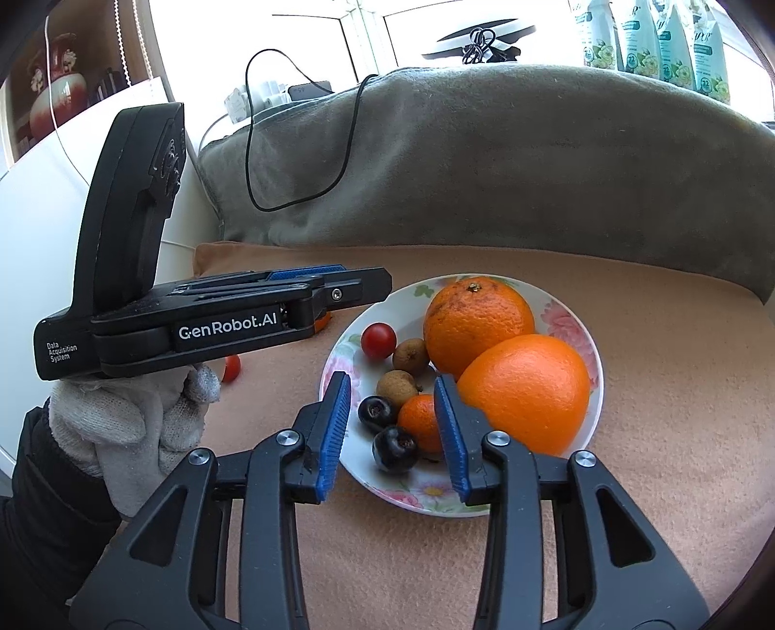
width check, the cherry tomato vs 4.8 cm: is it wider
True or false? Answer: False
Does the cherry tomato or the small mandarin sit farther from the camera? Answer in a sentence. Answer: It would be the cherry tomato.
